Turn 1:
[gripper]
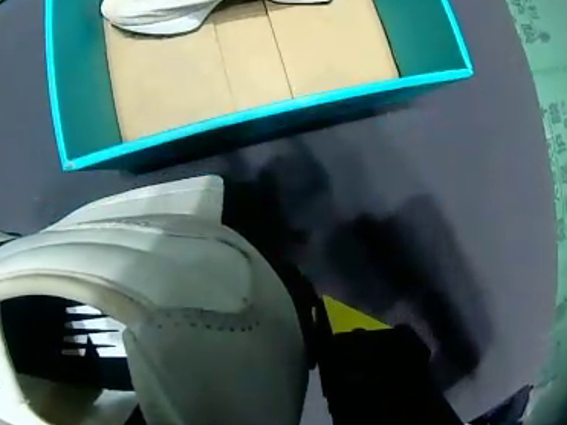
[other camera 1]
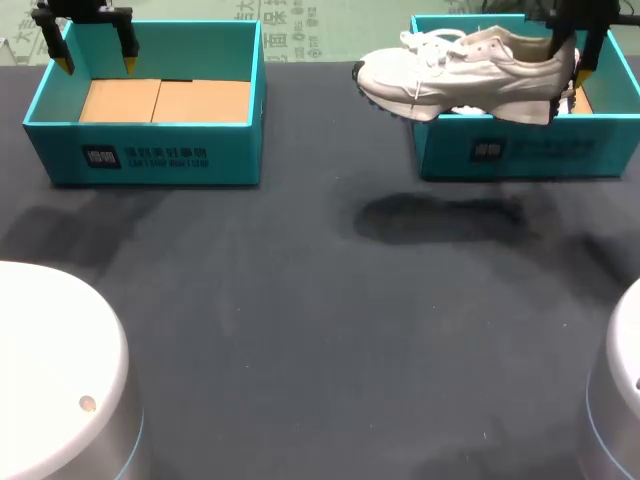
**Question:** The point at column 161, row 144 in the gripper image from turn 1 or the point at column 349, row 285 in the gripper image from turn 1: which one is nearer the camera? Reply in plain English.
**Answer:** Looking at the point at column 161, row 144 in the gripper image from turn 1 and the point at column 349, row 285 in the gripper image from turn 1, what sits nearer the lens is the point at column 161, row 144 in the gripper image from turn 1.

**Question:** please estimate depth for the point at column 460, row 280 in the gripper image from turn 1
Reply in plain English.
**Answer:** Along the camera's viewing axis, the point at column 460, row 280 in the gripper image from turn 1 is 420 millimeters out.

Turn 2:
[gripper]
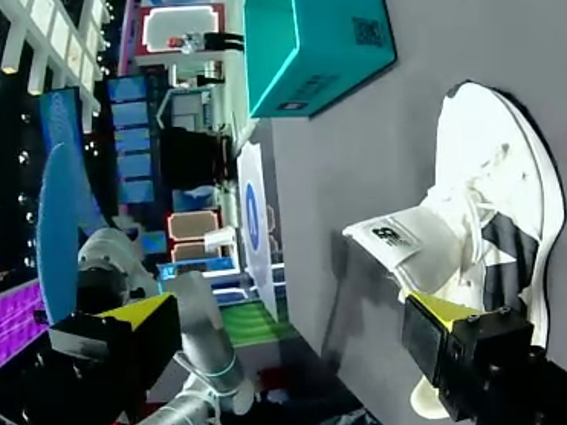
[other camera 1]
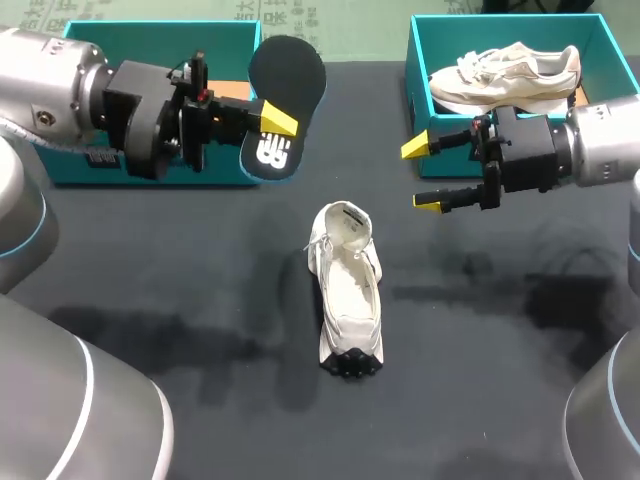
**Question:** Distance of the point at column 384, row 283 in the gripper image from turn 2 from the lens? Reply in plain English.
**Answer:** Measured from the camera, the point at column 384, row 283 in the gripper image from turn 2 is 488 millimeters away.

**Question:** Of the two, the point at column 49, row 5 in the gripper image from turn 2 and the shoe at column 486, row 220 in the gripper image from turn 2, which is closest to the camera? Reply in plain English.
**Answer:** In the depth comparison of the point at column 49, row 5 in the gripper image from turn 2 and the shoe at column 486, row 220 in the gripper image from turn 2, the closer one is the shoe at column 486, row 220 in the gripper image from turn 2.

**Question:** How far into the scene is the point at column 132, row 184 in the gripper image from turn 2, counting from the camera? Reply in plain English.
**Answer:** The estimated depth of the point at column 132, row 184 in the gripper image from turn 2 from the camera is 6748 millimeters.

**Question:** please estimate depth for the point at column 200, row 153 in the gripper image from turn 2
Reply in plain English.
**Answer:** The depth of the point at column 200, row 153 in the gripper image from turn 2 is 6636 millimeters.

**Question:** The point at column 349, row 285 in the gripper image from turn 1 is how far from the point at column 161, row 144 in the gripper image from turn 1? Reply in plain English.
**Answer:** A straight line from the point at column 161, row 144 in the gripper image from turn 1 to the point at column 349, row 285 in the gripper image from turn 1 would be 286 millimeters long.

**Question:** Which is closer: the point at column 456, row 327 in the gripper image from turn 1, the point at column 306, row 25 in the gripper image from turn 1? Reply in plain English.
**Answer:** From the camera's viewpoint, the closer of the point at column 456, row 327 in the gripper image from turn 1 and the point at column 306, row 25 in the gripper image from turn 1 is the point at column 306, row 25 in the gripper image from turn 1.

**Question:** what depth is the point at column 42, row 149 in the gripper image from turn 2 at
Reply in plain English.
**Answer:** The distance between the lens and the point at column 42, row 149 in the gripper image from turn 2 is 5671 millimeters.

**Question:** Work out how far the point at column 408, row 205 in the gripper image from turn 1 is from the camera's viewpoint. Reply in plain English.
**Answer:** The point at column 408, row 205 in the gripper image from turn 1 has a depth from the camera of 396 millimeters.

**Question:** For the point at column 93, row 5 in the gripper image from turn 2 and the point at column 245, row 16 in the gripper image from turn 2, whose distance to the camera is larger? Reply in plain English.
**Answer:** Between the point at column 93, row 5 in the gripper image from turn 2 and the point at column 245, row 16 in the gripper image from turn 2, the greater distance from the camera belongs to the point at column 93, row 5 in the gripper image from turn 2.

